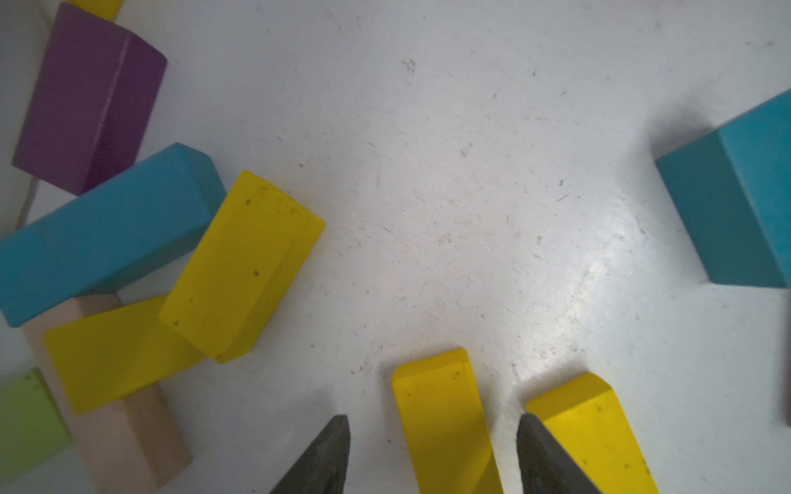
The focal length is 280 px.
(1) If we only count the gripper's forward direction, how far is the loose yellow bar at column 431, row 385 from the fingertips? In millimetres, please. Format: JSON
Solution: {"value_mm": 6}
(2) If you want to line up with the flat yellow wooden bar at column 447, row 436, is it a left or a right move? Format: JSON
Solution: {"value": "right"}
